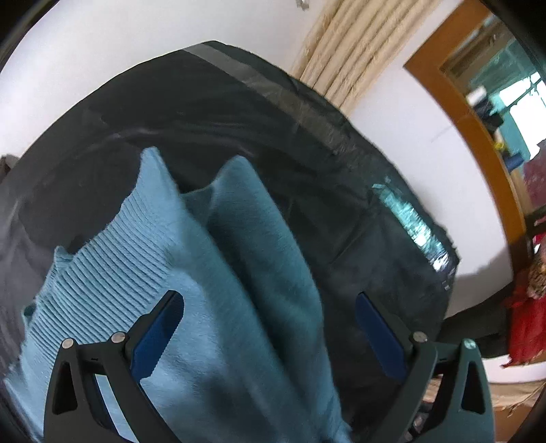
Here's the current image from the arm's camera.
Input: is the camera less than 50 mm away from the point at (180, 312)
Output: Nope
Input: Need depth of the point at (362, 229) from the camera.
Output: 9.3 in
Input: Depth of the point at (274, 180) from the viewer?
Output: 8.7 in
